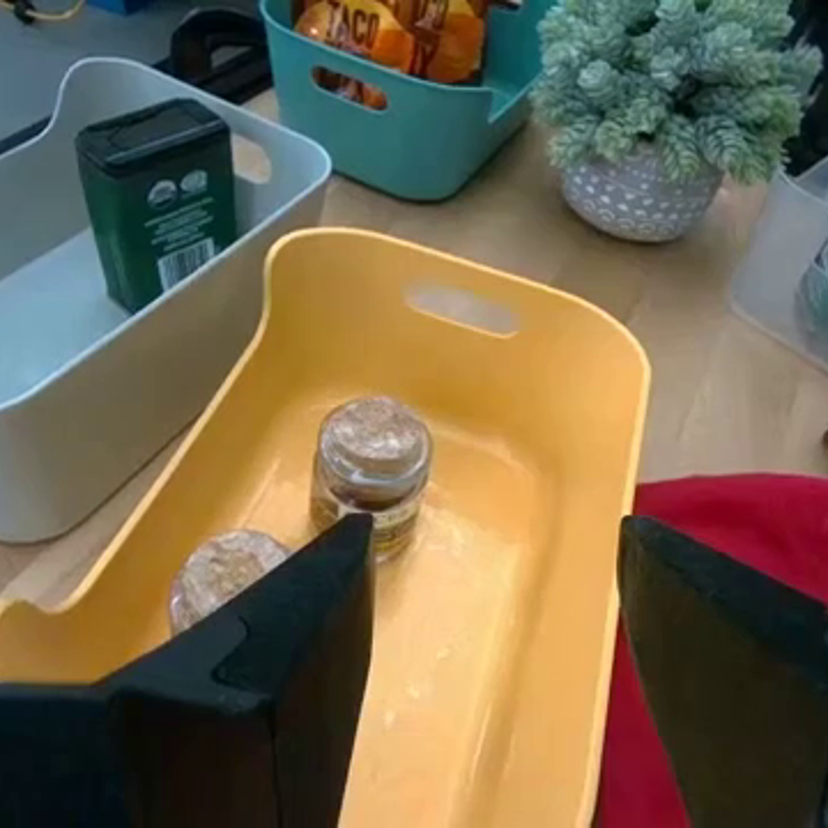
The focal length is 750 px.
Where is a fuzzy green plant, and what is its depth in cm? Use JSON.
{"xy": [672, 72], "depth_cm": 36.2}
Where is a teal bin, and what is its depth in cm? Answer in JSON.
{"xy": [408, 148], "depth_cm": 40.9}
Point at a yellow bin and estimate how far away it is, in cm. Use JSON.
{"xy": [403, 323], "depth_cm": 30.0}
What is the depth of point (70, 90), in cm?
33.3
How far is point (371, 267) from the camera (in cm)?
28.8
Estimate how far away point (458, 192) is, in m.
0.457
